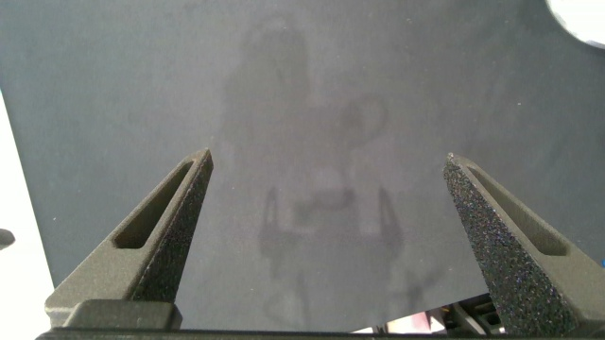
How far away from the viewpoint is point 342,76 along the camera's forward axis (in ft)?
0.970

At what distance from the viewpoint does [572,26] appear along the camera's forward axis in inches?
10.89

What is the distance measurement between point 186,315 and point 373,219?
20.5 cm

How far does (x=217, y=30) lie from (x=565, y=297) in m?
0.324

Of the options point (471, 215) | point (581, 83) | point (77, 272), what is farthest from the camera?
point (581, 83)

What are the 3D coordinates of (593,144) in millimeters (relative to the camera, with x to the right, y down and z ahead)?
(267, -24, 279)

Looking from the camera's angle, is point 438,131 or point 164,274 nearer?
point 164,274

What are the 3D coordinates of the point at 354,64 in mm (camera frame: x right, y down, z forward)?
(50, -101, 295)

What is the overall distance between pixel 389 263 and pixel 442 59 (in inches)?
7.91

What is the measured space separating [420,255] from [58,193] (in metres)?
0.364

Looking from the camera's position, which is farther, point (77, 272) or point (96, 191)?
point (96, 191)

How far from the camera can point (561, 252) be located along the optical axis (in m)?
0.080

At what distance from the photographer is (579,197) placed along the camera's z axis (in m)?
0.279

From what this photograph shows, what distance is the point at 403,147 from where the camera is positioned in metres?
0.290

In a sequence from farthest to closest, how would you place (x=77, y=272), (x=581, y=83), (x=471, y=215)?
(x=581, y=83), (x=471, y=215), (x=77, y=272)

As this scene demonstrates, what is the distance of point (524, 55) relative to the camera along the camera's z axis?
0.285 meters

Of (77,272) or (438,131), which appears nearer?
(77,272)

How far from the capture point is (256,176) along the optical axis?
299 millimetres

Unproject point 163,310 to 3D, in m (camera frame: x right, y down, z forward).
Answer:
(-0.028, 0.028, 0.061)

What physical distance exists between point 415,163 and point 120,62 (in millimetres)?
310

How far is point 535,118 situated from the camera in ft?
0.930

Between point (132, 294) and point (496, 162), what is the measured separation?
0.311 metres

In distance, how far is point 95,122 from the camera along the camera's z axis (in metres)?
0.309
